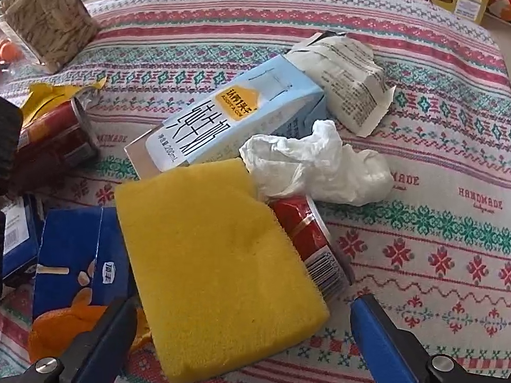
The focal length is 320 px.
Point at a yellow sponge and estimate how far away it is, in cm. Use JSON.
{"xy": [226, 288], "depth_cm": 11.1}
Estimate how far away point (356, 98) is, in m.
0.193
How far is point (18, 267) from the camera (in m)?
0.178
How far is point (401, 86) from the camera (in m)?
0.205
